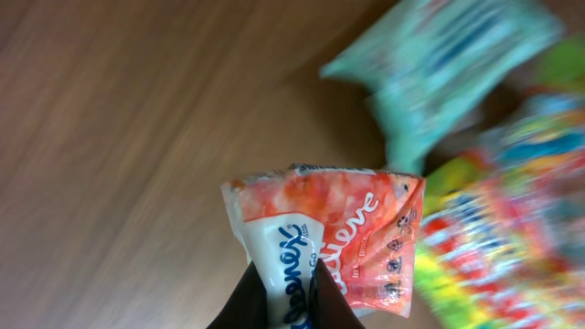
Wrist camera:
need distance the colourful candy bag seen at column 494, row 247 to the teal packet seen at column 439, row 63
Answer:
11.5 cm.
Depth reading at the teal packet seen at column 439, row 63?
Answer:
17.3 cm.
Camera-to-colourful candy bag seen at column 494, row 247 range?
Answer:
17.7 cm.
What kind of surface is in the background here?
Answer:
A brown wood-grain surface
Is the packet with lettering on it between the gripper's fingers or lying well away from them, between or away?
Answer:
Between
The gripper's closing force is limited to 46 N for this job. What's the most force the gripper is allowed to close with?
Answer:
The closing force is limited to 46 N.
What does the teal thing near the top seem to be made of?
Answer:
Shiny, thin plastic or foil
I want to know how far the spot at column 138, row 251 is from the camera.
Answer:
17.7 cm.
